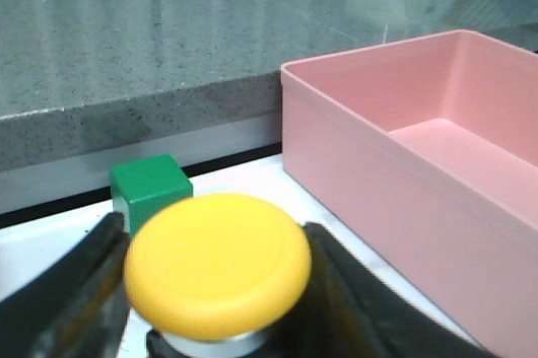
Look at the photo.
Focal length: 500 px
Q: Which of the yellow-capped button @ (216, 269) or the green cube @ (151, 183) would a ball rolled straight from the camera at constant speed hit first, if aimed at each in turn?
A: the yellow-capped button
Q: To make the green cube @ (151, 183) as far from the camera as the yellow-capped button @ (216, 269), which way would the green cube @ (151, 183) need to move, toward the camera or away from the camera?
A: toward the camera
